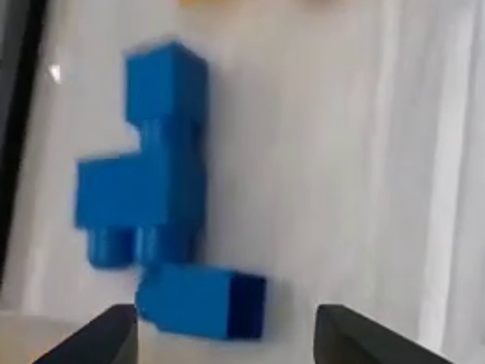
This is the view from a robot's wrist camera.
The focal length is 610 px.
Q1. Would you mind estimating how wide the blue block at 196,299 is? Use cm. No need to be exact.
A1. Close to 3 cm.

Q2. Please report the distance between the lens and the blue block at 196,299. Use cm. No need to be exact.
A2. 26 cm from the camera.

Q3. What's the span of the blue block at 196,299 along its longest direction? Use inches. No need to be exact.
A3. Around 2 in long.

